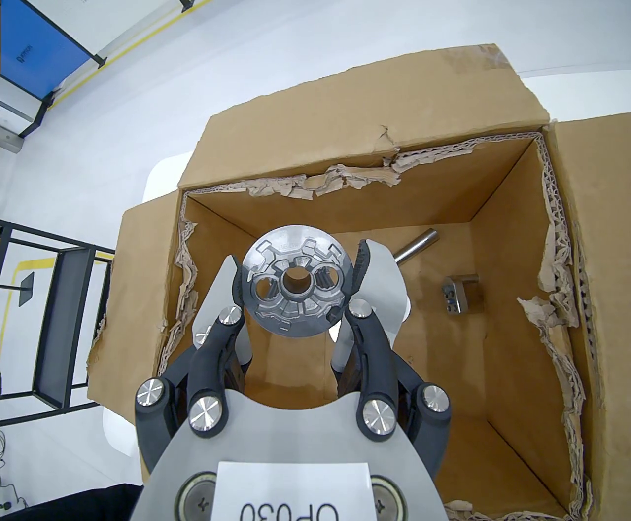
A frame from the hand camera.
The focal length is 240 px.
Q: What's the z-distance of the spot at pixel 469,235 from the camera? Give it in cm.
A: 27.5 cm
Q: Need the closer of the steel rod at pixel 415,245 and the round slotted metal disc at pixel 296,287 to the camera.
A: The round slotted metal disc
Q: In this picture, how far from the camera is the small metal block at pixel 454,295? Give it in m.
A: 0.247 m
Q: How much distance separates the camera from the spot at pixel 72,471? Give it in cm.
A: 128.4 cm
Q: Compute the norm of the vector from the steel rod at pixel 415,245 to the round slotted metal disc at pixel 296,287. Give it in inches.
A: 8.5 in
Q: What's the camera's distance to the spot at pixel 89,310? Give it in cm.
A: 150.0 cm
